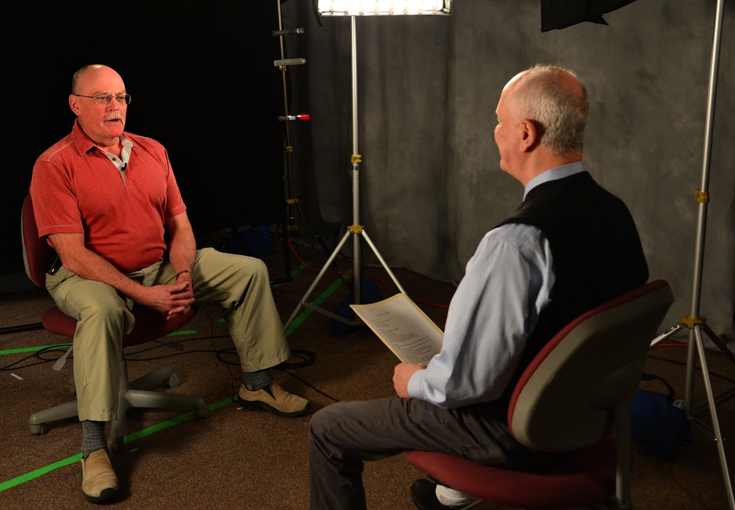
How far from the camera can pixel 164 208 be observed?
2843mm

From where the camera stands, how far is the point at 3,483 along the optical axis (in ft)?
7.70

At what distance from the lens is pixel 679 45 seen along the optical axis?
10.1ft

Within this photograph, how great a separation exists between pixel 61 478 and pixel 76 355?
0.40 metres

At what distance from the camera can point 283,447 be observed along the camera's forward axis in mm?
2549

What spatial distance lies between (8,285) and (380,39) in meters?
2.60

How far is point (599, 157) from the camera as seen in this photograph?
3.44 meters

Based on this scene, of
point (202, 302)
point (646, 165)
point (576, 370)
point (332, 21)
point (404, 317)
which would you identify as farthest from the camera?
point (332, 21)

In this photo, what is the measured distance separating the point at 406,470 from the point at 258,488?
47 centimetres

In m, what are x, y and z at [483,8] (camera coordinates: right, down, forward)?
(0.58, -1.24, 3.74)

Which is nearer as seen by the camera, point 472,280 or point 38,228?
point 472,280

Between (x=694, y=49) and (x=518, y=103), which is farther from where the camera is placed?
(x=694, y=49)

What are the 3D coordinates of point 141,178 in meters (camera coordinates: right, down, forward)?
(-0.81, -0.27, 2.67)

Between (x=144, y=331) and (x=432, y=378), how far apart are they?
1.34 metres

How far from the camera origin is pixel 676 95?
10.3 ft

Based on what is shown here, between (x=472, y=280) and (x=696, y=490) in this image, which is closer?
(x=472, y=280)

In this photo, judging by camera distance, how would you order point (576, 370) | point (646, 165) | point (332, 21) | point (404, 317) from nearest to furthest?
point (576, 370) < point (404, 317) < point (646, 165) < point (332, 21)

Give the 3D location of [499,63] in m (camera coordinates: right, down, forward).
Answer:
(0.66, -0.96, 3.73)

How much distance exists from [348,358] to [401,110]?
1.69 metres

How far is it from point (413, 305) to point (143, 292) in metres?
1.08

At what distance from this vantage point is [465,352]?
1411mm

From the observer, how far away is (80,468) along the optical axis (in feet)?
7.99
